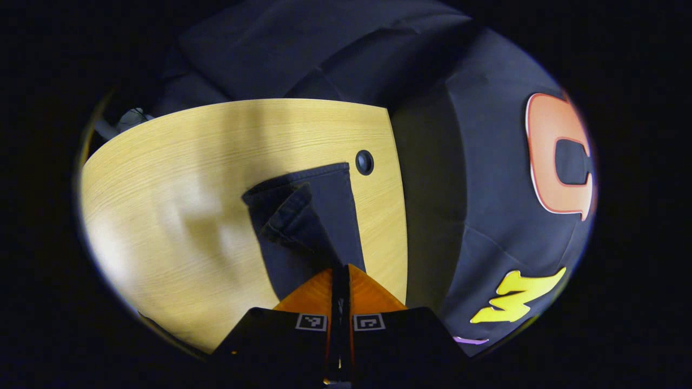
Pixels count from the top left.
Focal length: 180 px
direct distance the spot at 294,305–the spot at 310,174 (cm): 22
the spot at 310,174 depth (cm): 26
depth to the spot at 283,75 (cm): 42
range to the spot at 386,143 (cm): 42
measured depth of the spot at 387,215 (cm): 44
farther of the spot at 294,305 and the spot at 220,188: spot at 220,188
depth at the spot at 368,310 (cm): 8
